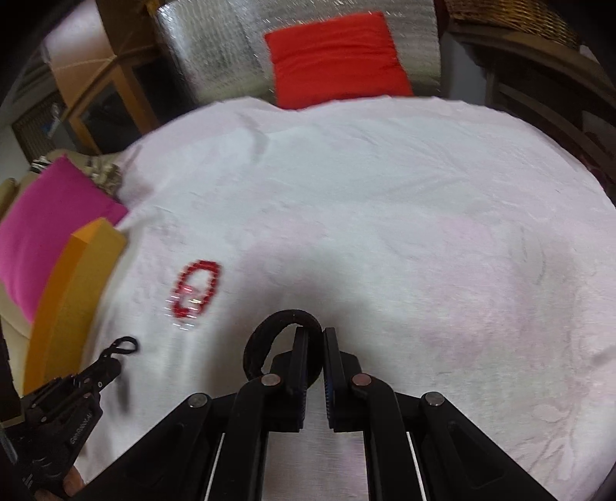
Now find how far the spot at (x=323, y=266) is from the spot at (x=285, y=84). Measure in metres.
about 0.646 m
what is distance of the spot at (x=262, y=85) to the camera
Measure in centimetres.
about 68.4 cm
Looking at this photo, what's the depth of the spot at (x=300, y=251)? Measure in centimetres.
about 19.1 cm
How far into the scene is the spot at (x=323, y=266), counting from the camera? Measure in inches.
about 7.0 in
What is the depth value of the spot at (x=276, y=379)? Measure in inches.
about 2.9 in
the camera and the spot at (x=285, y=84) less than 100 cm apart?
yes
